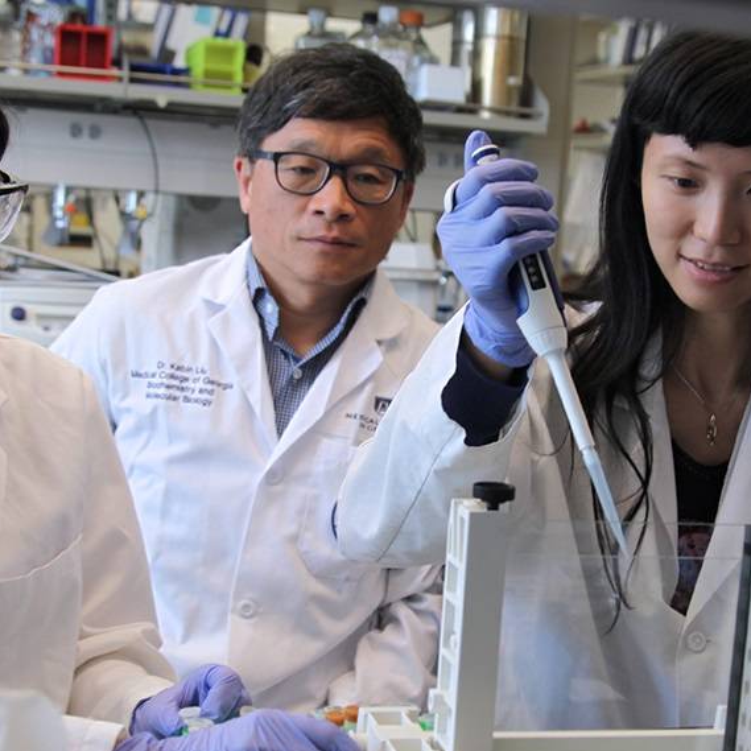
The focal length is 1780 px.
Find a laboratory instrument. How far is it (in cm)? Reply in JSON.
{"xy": [556, 355], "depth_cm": 120.3}
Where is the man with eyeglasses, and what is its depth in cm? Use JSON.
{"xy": [279, 397], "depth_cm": 189.5}
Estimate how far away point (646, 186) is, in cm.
141.7
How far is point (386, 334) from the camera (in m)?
1.902
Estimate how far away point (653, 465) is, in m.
1.424
